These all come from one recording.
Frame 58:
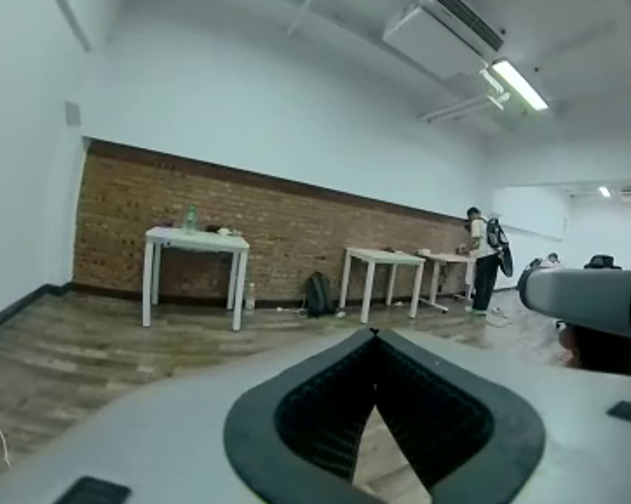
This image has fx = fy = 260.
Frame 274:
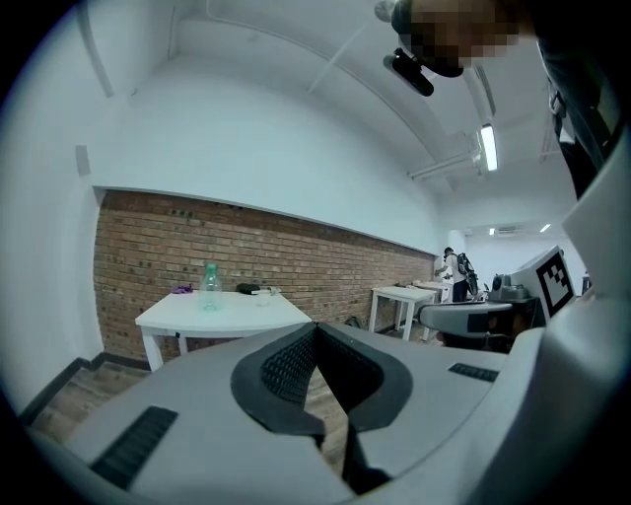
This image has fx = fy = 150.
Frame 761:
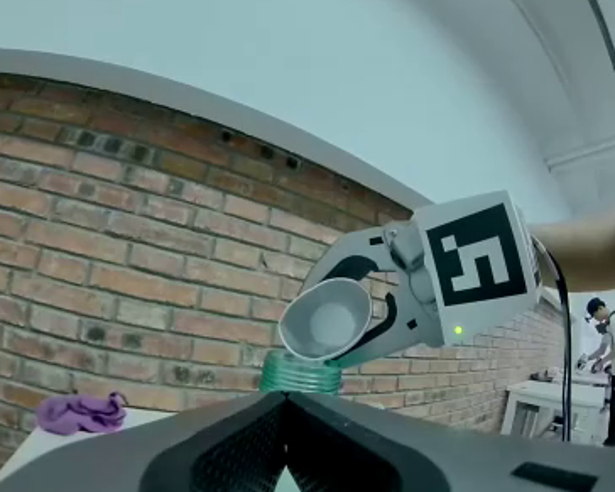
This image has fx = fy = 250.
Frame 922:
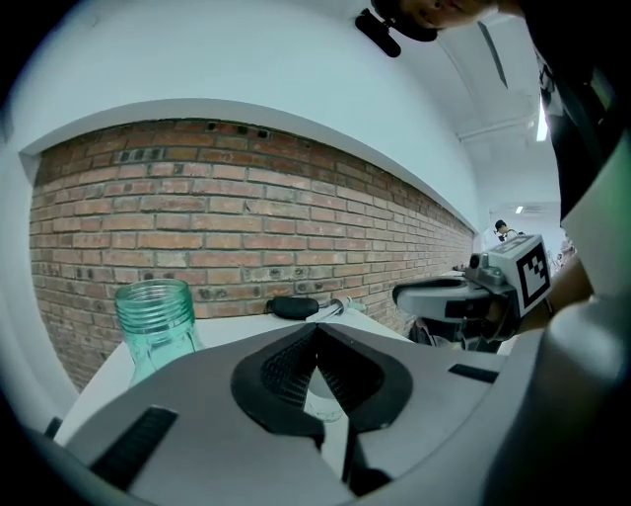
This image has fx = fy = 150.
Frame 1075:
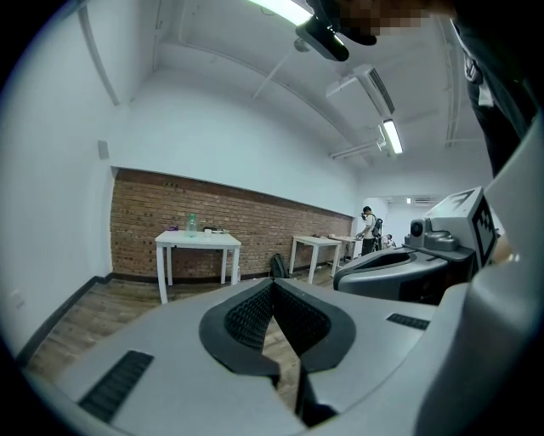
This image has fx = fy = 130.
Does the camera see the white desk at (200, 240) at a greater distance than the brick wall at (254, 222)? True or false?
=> false
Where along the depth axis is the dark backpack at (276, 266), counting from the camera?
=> about 214 centimeters
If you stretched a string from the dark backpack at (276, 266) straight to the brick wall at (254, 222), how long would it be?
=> about 84 centimeters
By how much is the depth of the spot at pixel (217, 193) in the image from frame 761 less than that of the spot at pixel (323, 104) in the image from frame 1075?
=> 127 centimeters
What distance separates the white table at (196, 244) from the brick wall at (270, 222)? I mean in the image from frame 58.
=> about 97 centimeters
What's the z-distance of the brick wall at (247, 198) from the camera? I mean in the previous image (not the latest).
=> about 47 centimeters
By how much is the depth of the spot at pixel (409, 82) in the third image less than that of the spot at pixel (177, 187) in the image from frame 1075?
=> 56 centimeters
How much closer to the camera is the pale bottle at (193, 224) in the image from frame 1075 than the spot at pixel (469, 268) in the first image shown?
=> 253 centimeters
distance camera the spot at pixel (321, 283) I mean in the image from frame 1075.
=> about 212 centimeters
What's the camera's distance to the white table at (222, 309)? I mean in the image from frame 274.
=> about 69 centimeters
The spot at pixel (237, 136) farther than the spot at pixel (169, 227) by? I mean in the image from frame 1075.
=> about 28 centimeters
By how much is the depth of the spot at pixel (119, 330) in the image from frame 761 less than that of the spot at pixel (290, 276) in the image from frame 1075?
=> 187 centimeters
